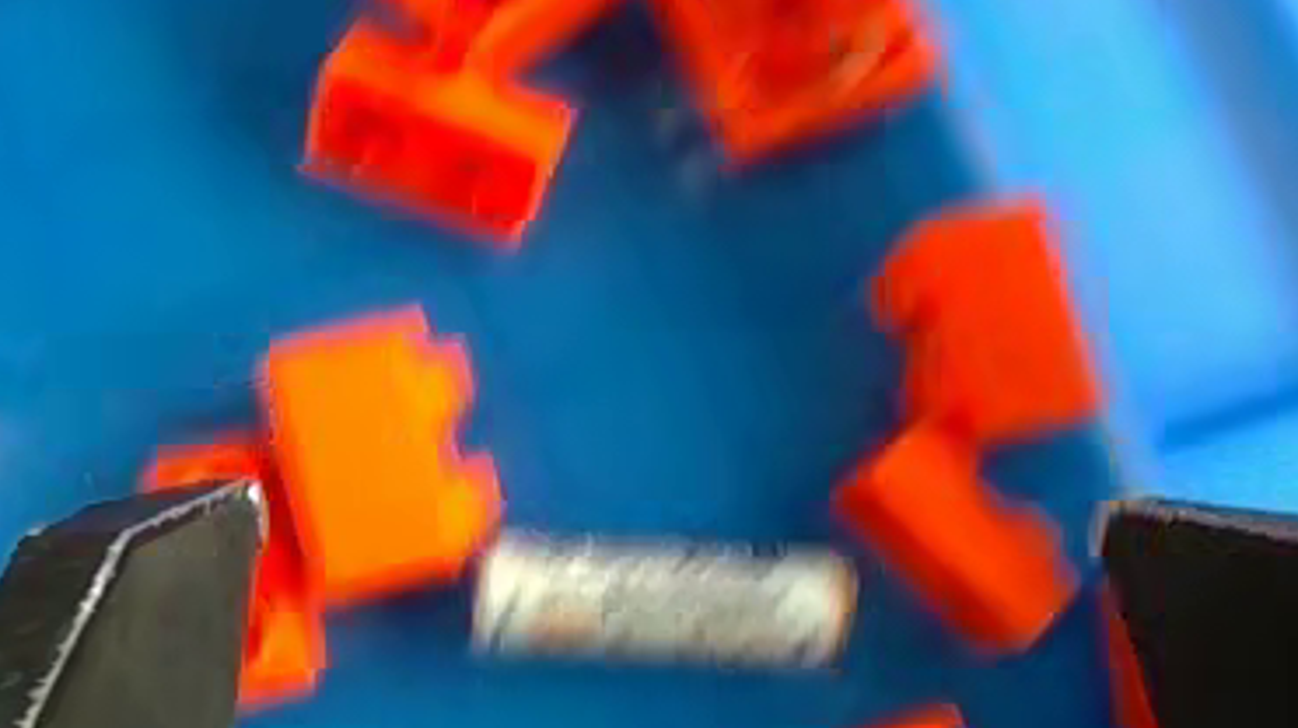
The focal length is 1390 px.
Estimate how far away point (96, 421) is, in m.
0.165
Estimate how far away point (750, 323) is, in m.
0.177
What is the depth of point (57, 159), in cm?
17.0
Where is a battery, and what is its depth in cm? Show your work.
Location: (662, 603)
Opposite edges: (477, 590), (851, 611)
Apparent size = sqrt((851 - 477)^2 + (611 - 590)^2) = 375 px
True size ≈ 4.4 cm
Depth = focal length * true size / apparent size = 1390 * 4.4 / 375 = 16.3 cm
